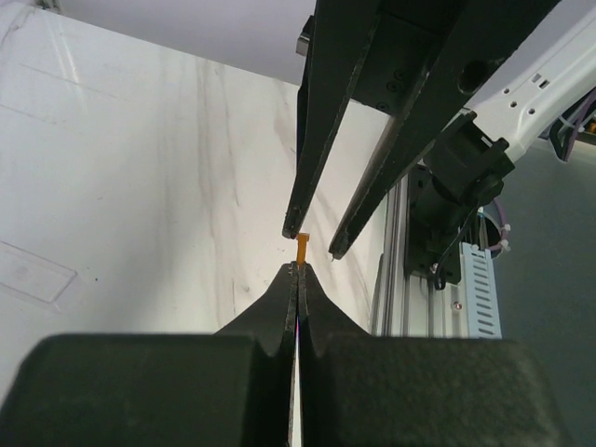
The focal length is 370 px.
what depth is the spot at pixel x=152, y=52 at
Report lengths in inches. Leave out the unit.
24.5

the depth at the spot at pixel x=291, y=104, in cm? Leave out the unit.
60.4

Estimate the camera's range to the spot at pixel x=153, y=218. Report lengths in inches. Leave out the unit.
16.6

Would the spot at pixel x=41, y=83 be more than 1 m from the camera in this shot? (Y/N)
N.

